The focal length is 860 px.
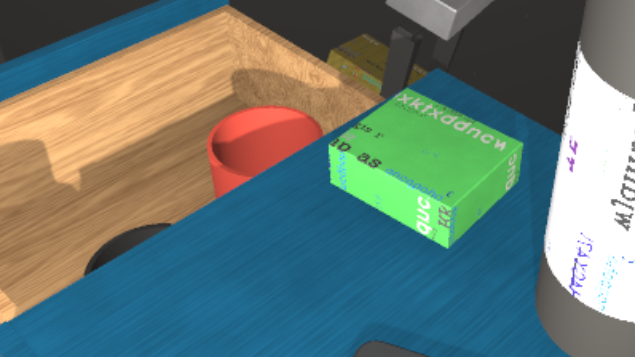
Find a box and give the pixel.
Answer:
(425, 164)

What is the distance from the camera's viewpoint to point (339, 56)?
0.772 m

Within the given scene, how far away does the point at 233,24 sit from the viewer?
2.368 feet

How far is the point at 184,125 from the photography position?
0.753m

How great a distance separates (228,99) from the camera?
0.774m

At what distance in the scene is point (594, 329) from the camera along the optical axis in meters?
0.380

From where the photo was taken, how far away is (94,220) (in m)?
0.670
